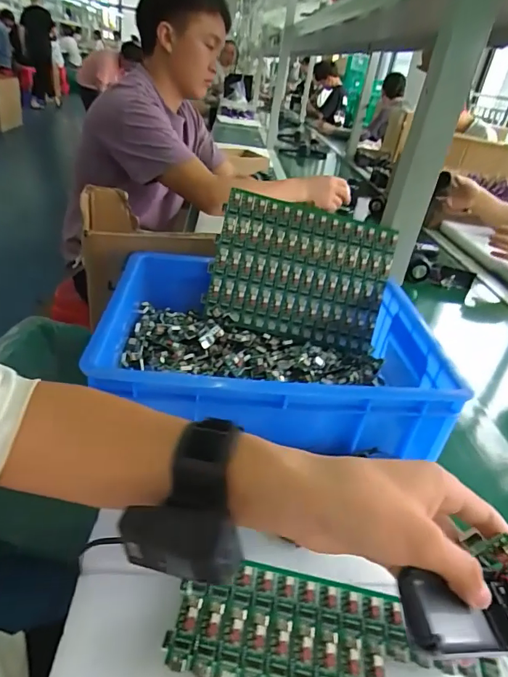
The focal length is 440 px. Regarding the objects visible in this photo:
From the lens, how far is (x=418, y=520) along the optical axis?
0.23 m

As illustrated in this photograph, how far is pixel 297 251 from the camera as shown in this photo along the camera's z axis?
0.57 meters

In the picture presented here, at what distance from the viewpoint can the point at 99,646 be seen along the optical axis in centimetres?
29.4

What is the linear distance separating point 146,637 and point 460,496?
8.87 inches

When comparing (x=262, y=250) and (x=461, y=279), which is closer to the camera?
(x=262, y=250)

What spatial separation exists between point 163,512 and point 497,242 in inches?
47.07

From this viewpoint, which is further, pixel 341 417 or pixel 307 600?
pixel 341 417

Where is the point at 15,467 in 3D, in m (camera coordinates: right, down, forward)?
(-0.157, 0.085, 0.292)

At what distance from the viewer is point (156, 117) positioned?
40.59 inches

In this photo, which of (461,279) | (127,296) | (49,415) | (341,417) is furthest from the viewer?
(461,279)

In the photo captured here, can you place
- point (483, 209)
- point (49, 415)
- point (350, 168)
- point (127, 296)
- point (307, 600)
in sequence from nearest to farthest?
point (49, 415), point (307, 600), point (127, 296), point (483, 209), point (350, 168)

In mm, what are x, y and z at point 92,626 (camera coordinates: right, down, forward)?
(-110, 196, 303)

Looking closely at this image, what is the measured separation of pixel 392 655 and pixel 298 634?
0.07 meters

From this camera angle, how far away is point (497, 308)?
117.3 cm

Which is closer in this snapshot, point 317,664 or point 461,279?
point 317,664

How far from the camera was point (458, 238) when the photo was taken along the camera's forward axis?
4.566 feet

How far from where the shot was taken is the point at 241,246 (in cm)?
55.8

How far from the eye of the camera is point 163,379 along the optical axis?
352mm

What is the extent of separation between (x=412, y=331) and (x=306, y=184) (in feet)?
2.53

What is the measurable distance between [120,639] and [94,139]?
1.10 meters

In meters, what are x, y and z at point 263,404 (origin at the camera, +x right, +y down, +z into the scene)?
(0.008, 0.056, 0.375)

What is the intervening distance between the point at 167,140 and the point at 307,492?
1.00 metres

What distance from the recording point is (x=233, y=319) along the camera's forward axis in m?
0.57
